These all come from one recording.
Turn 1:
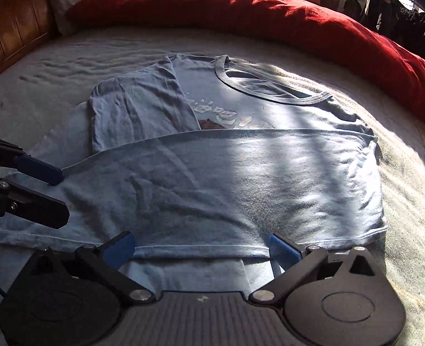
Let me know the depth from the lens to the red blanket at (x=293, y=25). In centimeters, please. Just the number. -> 39.7
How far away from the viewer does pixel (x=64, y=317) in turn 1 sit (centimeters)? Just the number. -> 3.4
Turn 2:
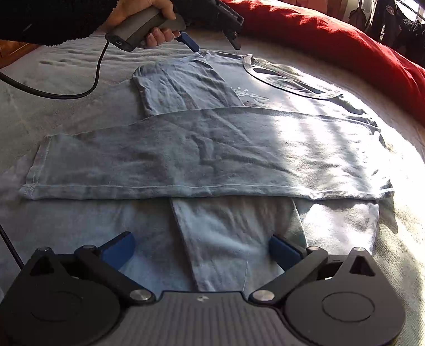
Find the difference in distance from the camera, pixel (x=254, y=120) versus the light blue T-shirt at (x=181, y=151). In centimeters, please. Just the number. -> 3.2
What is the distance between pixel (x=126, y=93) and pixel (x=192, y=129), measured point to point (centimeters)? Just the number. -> 12.7
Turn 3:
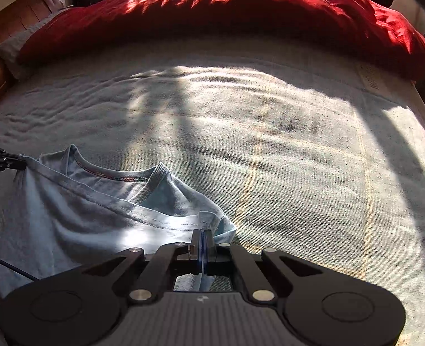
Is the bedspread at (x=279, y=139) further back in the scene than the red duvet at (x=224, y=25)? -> no
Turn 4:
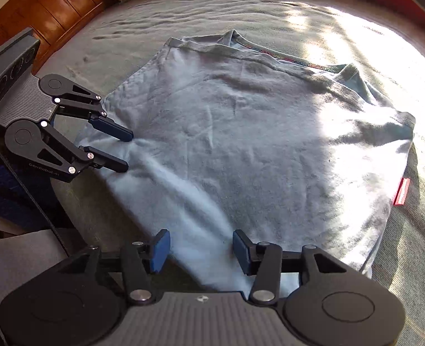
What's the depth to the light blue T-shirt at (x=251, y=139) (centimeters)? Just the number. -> 17.7
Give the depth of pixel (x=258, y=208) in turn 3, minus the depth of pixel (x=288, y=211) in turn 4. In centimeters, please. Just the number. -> 6.9
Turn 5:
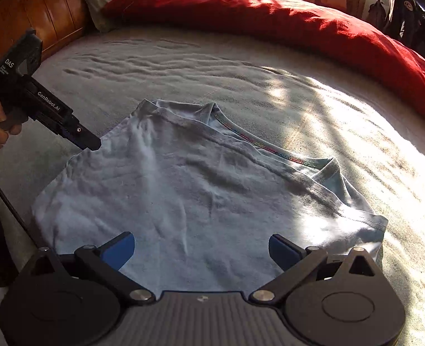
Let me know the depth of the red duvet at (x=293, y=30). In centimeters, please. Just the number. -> 46.5
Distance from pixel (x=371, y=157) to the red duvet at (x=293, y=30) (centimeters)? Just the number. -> 44.5
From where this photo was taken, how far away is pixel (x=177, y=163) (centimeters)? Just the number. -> 23.4
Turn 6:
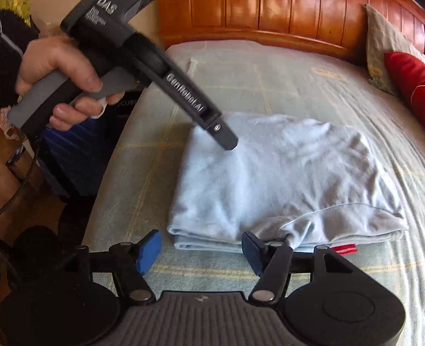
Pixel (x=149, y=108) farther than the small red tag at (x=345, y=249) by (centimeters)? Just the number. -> 17.1
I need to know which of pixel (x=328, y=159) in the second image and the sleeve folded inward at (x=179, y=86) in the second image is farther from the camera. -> sleeve folded inward at (x=179, y=86) in the second image
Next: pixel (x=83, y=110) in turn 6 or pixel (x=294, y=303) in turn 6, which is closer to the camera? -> pixel (x=294, y=303) in turn 6
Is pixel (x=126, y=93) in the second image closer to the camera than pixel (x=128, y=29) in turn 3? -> yes
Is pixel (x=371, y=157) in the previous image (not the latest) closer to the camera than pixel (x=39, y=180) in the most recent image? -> yes
